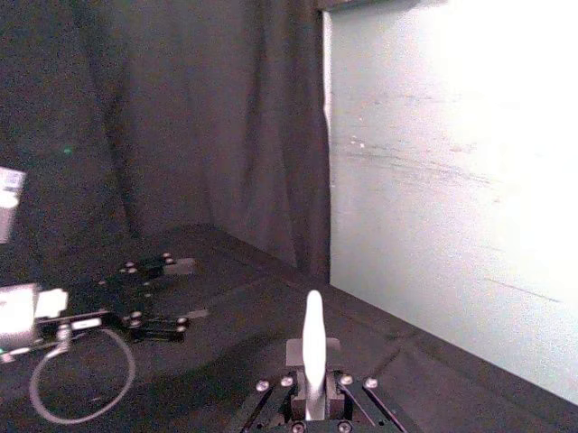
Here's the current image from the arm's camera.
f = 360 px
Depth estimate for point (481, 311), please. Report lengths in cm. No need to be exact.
72 centimeters
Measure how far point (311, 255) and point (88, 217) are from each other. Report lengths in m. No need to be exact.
0.54 meters
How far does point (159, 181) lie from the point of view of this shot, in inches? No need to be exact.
32 inches
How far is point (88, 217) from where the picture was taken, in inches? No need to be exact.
29 inches
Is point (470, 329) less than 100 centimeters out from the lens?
yes
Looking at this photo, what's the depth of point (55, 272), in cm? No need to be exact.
66 centimeters
